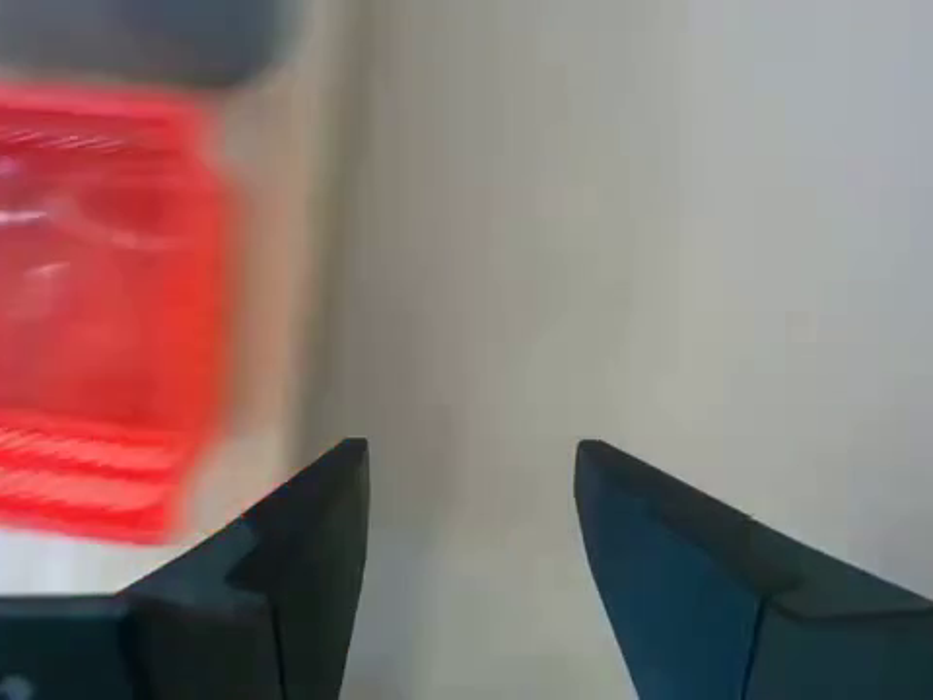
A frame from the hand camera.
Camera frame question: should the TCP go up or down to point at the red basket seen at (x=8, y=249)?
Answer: up
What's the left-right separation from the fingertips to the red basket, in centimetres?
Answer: 16.3 left
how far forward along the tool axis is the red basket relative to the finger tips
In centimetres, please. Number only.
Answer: 13.5
